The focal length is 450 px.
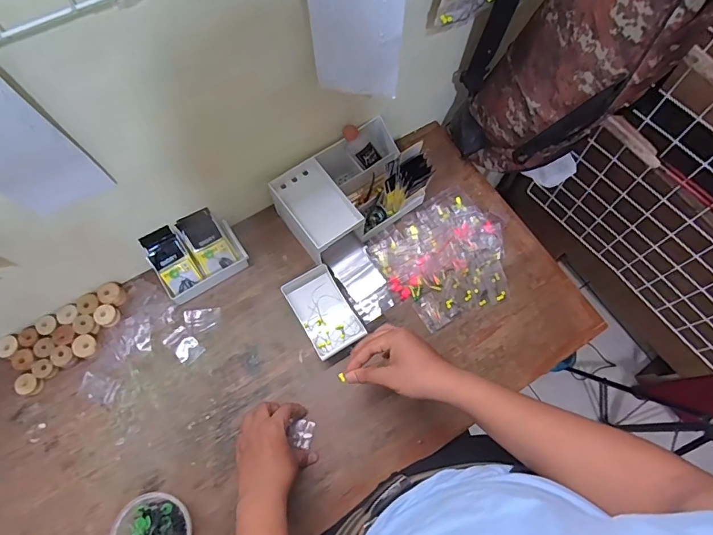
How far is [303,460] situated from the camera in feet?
2.140

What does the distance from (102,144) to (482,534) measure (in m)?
0.554

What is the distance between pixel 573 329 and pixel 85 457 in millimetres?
778

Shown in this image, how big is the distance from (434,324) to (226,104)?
0.460 m

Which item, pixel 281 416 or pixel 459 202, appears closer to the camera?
pixel 281 416

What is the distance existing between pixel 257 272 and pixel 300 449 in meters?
0.291

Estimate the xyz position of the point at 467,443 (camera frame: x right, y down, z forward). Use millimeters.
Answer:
(168, 268, 679)

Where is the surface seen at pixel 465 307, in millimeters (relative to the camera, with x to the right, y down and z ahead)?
(184, 67, 755)

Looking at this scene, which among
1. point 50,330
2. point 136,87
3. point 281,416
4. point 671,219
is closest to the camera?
point 136,87

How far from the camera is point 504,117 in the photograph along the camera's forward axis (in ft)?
2.308

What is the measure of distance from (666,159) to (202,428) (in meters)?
0.893

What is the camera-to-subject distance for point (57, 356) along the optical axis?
69.0 cm

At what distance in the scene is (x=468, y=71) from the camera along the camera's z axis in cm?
74.5

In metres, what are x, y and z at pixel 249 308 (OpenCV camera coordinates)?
(-0.178, 0.069, 0.745)

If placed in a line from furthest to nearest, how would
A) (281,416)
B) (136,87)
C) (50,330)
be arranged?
1. (50,330)
2. (281,416)
3. (136,87)

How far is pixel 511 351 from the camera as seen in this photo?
0.729 metres

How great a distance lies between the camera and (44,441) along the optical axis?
26.01 inches

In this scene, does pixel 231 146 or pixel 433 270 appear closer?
pixel 231 146

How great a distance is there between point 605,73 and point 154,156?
57.2cm

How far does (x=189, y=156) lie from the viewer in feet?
2.081

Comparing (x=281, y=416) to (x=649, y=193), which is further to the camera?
(x=649, y=193)

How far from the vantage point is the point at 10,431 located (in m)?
0.666

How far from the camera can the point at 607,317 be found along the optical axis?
1.522 meters
